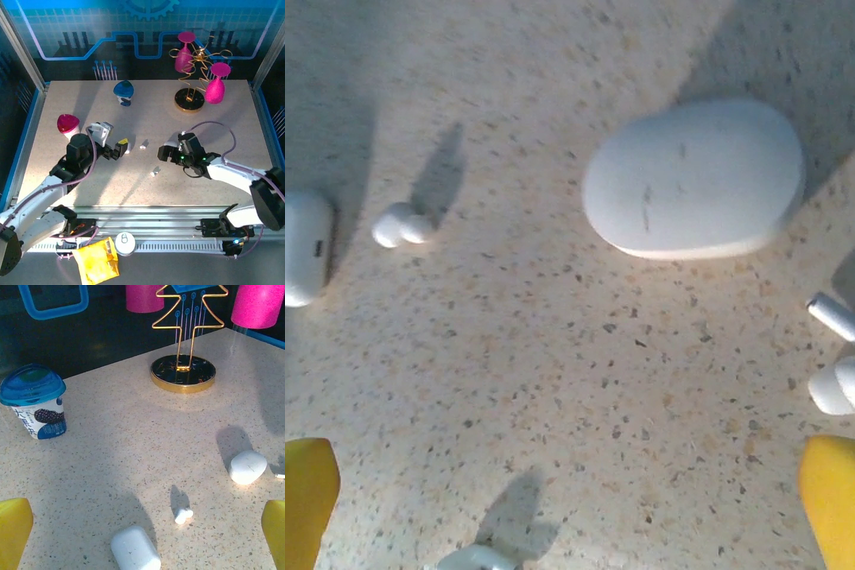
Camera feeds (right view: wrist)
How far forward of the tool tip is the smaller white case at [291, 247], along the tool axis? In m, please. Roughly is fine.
0.14 m
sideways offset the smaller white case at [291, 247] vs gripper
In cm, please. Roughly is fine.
left by 13 cm
